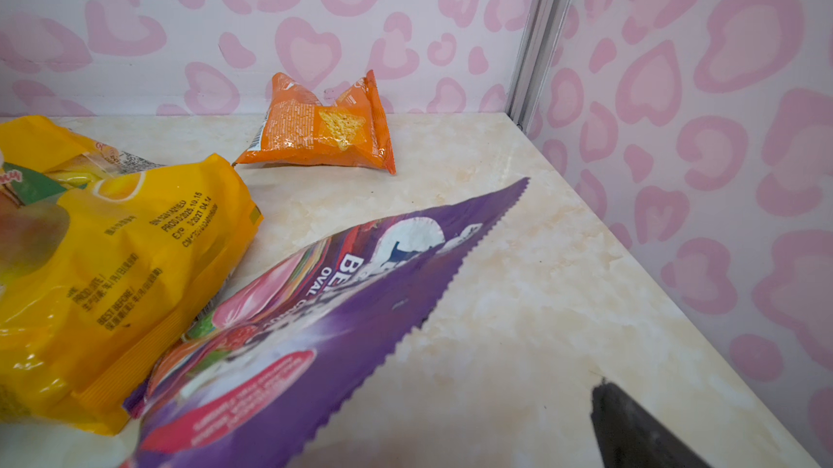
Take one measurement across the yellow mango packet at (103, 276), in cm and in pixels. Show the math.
True size ≈ 16.0 cm
Edges: (85, 429), (118, 150)
Size in the image = √((118 − 85)² + (429 − 150)²) = 281 px
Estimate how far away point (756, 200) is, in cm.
25.2
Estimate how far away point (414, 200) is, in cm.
30.6
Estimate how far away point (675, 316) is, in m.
0.245
